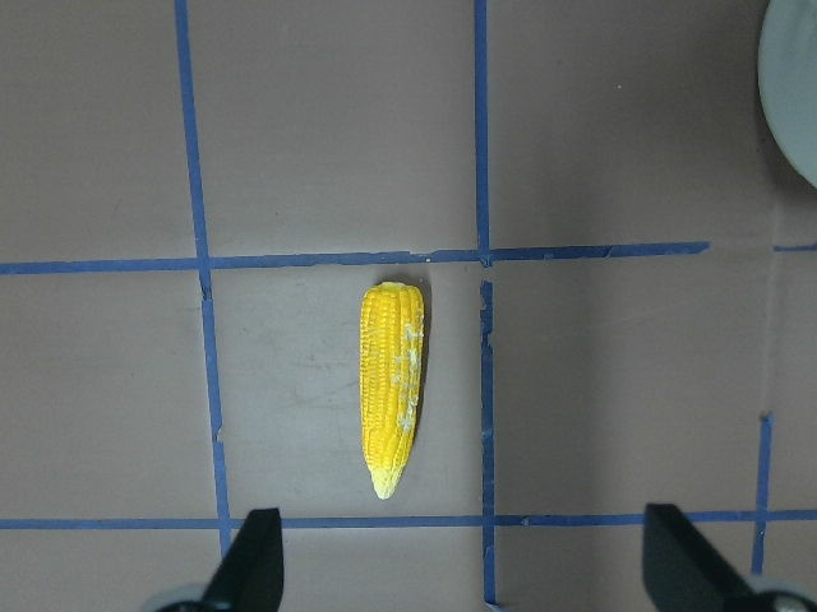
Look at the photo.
The off-center distance of the corn at pixel <392, 305> from the gripper centerline is three centimetres to the left.
Only counting the approach direction, the corn at pixel <392, 305> is forward of the fingertip plane by thirty centimetres.
